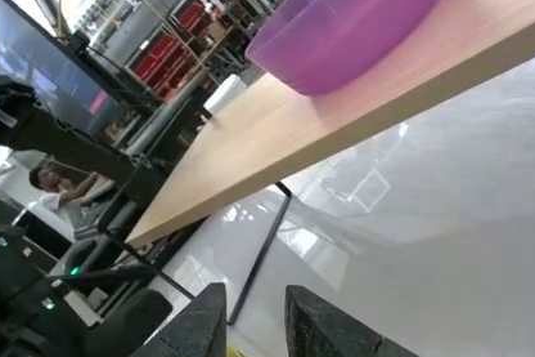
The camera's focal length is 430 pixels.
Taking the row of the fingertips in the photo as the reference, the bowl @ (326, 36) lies above it.
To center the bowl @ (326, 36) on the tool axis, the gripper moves 40 mm to the right and 73 mm up.
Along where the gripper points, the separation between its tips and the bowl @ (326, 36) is 139 mm.
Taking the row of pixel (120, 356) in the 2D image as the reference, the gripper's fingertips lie above it.
